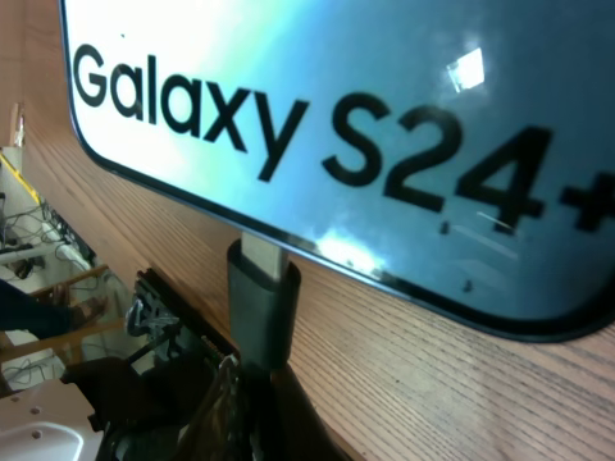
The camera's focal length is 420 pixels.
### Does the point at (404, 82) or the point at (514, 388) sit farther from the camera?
The point at (514, 388), by depth.

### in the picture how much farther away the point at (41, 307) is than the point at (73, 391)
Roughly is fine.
It's 130 centimeters farther away.

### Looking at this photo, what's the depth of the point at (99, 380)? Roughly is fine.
Maybe 30 centimeters.

